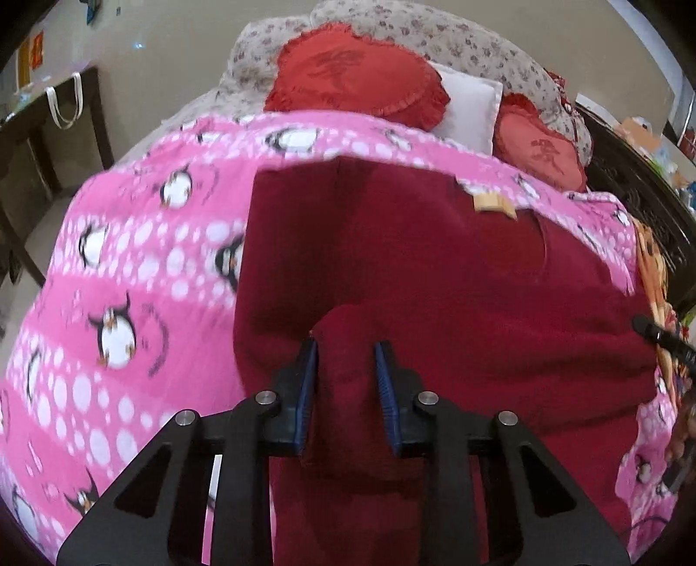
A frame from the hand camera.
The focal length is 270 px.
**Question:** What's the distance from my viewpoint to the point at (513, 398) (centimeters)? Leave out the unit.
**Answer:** 13.3

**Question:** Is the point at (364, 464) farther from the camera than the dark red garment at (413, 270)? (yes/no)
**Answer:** No.

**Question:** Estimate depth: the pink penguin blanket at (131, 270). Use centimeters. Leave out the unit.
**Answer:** 15.8

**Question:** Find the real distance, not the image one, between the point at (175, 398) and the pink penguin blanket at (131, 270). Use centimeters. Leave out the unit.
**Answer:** 10.6

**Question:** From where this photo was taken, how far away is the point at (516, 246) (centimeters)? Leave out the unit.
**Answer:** 19.2

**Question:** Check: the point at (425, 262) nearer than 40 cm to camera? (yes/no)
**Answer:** Yes.

